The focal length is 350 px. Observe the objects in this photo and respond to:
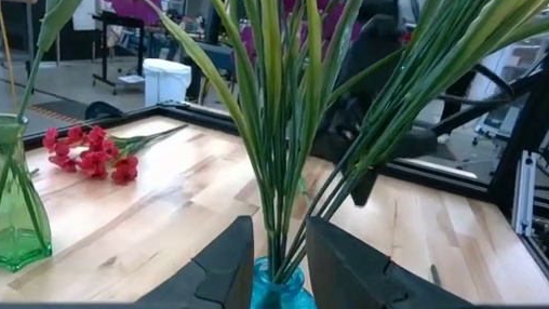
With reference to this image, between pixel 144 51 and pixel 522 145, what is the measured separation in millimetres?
4776

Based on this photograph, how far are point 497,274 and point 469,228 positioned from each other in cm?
11.6

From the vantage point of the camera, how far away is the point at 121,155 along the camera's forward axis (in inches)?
19.44

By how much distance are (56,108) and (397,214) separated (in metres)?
3.57

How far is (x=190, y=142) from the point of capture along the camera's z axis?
0.66 m

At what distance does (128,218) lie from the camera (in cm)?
38.5

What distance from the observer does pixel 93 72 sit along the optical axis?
4.76 meters

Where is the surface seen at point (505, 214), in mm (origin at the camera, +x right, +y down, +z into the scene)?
(389, 102, 613)

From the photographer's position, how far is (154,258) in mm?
330

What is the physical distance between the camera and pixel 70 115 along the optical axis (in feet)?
10.18

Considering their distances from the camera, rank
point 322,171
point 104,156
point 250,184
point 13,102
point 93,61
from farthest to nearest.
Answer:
point 93,61
point 13,102
point 322,171
point 250,184
point 104,156

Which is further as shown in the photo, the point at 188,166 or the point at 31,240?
the point at 188,166

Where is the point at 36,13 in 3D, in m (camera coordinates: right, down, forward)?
(-2.635, -1.561, 3.716)

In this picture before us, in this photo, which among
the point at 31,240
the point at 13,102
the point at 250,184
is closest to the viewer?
the point at 31,240

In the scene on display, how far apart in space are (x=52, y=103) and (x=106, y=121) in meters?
3.33

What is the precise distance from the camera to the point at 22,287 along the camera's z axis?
262mm

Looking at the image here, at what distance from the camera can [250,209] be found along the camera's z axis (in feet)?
1.52

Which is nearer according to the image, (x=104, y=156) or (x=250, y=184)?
(x=104, y=156)

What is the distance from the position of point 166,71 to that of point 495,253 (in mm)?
3060

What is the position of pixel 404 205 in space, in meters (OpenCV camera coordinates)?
(0.208, 0.083, 0.574)

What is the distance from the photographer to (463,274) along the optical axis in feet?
1.35

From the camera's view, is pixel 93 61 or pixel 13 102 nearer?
pixel 13 102

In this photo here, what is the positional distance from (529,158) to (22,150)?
71.4cm
